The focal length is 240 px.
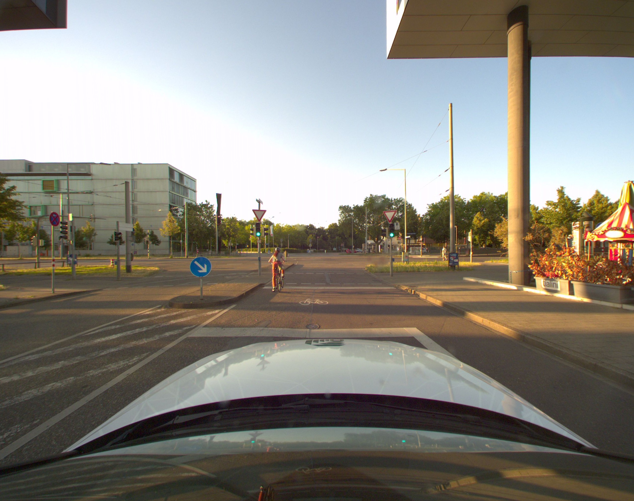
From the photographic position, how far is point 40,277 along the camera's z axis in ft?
50.7

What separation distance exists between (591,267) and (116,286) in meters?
18.6

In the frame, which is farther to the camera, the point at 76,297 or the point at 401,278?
the point at 401,278

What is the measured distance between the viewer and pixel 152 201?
225ft

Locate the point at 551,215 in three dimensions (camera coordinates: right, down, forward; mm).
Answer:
(21375, -3073, 22044)

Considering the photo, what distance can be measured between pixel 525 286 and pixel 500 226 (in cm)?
327

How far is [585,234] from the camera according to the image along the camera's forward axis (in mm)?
7794

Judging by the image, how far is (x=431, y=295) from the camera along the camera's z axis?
7577 mm

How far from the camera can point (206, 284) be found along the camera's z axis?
1113cm

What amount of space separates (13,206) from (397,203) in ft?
228

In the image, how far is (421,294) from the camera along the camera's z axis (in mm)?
7984

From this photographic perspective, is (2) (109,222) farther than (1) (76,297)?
Yes

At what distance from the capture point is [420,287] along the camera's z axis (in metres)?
9.10

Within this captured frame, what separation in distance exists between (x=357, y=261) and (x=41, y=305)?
82.4ft

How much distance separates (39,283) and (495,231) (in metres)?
23.0

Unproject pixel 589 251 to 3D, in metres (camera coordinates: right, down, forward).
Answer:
(8.91, 0.08, 7.90)

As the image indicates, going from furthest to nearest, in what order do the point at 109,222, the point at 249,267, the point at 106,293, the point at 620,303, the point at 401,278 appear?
the point at 109,222
the point at 249,267
the point at 401,278
the point at 106,293
the point at 620,303

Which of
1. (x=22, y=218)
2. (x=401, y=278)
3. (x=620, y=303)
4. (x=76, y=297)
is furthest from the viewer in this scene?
(x=22, y=218)

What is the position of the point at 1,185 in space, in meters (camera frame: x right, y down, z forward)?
(-30.24, -5.96, 22.41)

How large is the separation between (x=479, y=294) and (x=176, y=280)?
570 inches

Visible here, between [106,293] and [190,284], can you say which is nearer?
[106,293]

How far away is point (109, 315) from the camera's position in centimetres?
599

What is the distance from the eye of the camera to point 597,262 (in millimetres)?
6117
